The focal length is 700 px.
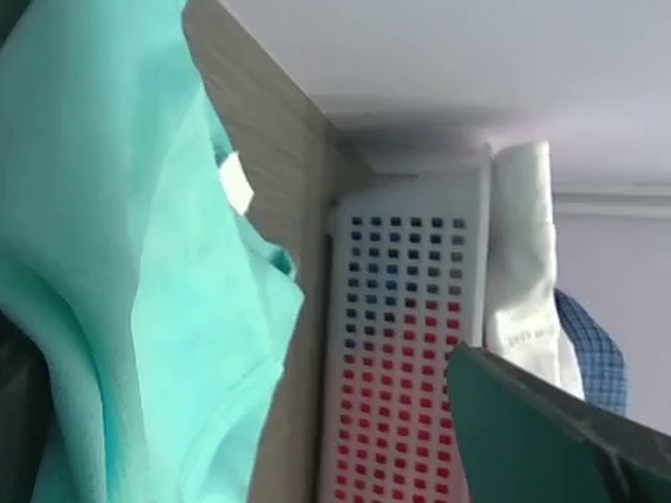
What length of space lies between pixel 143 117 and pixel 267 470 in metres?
0.251

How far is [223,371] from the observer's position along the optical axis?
22.2 centimetres

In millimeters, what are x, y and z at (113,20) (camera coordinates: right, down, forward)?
(-47, -49, 143)

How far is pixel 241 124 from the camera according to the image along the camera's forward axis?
0.955 feet

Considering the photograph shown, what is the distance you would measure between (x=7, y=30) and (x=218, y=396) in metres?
0.127

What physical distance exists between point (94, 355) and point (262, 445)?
0.734 feet

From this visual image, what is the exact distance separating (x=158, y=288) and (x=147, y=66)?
5.6cm

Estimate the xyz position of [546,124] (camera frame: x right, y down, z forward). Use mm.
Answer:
(129, -78, 445)

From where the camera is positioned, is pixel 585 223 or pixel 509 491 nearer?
pixel 509 491

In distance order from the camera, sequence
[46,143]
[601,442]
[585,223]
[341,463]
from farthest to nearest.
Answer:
[585,223] > [341,463] > [46,143] > [601,442]

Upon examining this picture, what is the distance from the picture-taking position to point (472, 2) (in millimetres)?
263

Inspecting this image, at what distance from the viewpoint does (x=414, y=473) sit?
447 millimetres

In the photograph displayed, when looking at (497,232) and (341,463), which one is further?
(341,463)

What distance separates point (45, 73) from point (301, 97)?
0.251 meters

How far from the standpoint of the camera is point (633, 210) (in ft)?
2.188

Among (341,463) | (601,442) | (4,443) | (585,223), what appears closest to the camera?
(601,442)

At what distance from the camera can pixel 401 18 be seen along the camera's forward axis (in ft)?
0.918

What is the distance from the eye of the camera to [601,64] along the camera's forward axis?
0.328 meters

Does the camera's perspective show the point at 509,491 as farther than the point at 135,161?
No

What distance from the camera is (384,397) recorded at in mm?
463

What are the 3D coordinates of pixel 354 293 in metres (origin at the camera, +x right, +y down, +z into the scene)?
(0.012, 0.029, 0.477)

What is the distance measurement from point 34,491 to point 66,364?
2.5 cm

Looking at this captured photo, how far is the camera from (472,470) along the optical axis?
132 millimetres
